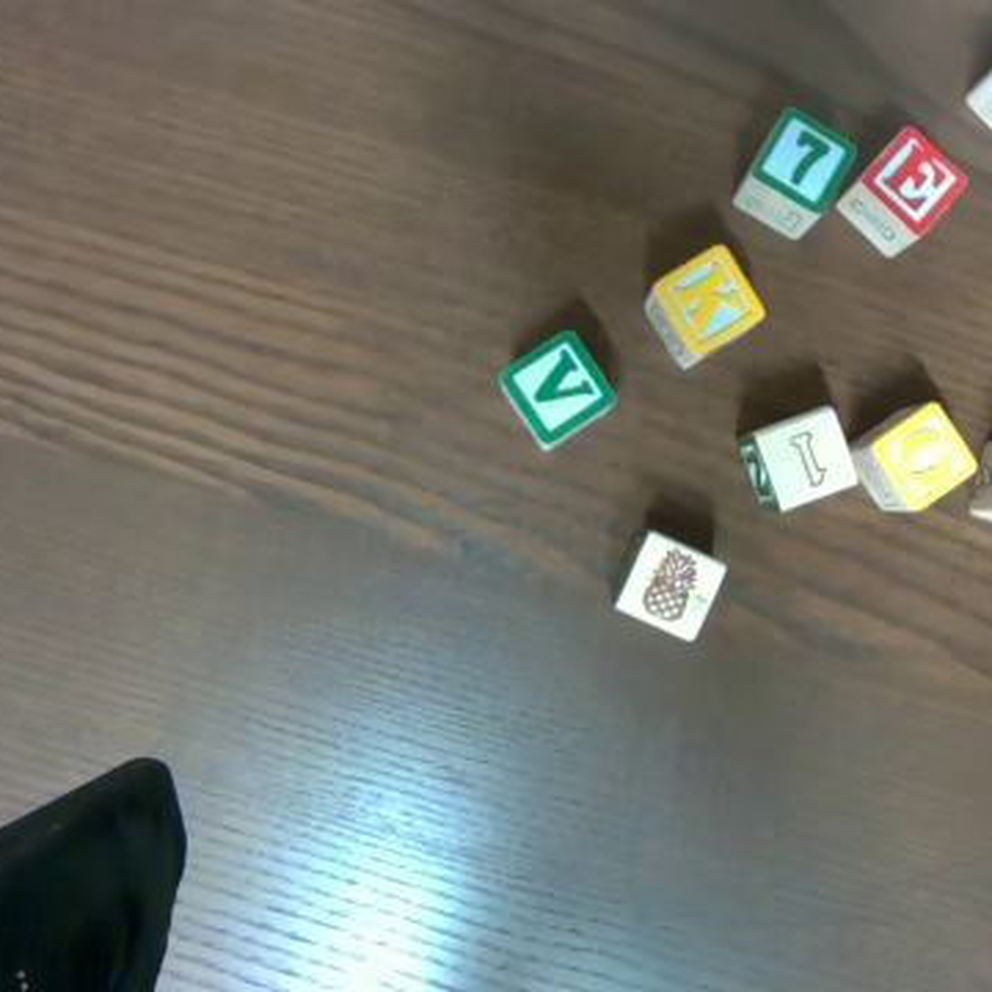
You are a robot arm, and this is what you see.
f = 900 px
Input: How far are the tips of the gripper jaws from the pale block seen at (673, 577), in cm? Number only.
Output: 21.6
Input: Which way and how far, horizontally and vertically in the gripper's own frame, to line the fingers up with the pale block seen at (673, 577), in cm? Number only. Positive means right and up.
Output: (2.4, -8.9)
